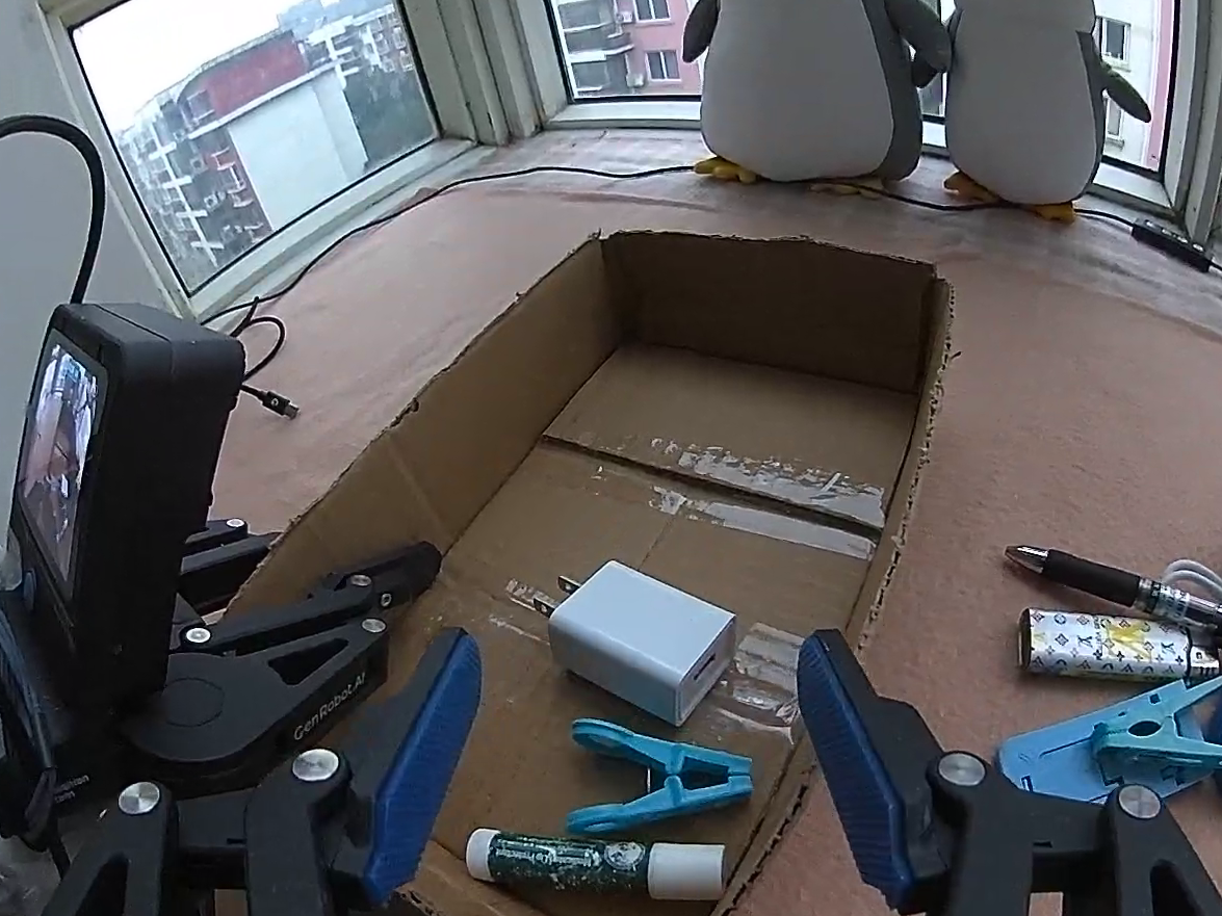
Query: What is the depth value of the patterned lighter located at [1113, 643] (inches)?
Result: It's roughly 6.5 inches from the lens.
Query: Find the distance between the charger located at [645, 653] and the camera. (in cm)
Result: The camera is 17.6 centimeters from the charger located at [645, 653].
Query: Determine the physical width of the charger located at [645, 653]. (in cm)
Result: I'd estimate 5.3 centimeters.
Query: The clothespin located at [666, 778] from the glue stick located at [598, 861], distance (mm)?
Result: My estimate is 30 millimeters.
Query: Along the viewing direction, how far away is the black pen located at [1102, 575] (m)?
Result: It's about 0.180 meters away.
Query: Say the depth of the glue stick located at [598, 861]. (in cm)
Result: Approximately 14.4 centimeters.
